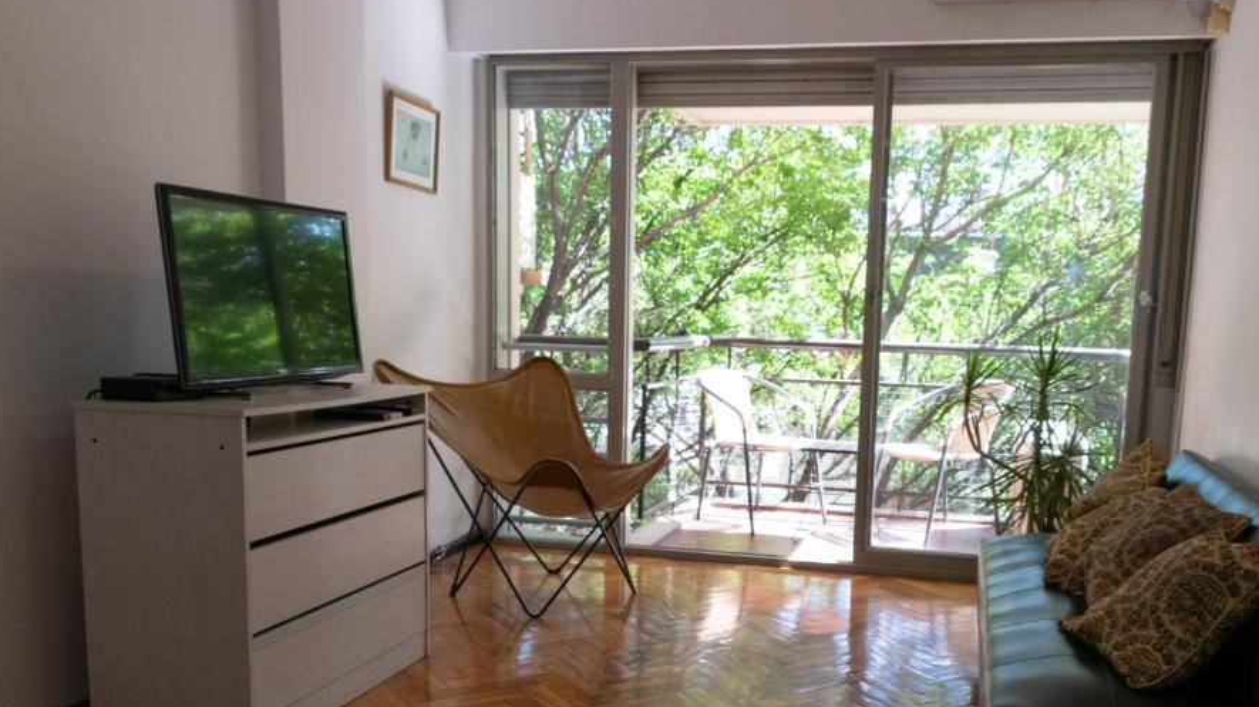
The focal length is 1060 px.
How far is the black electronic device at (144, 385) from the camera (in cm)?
253.3
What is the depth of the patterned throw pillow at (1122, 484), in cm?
345.3
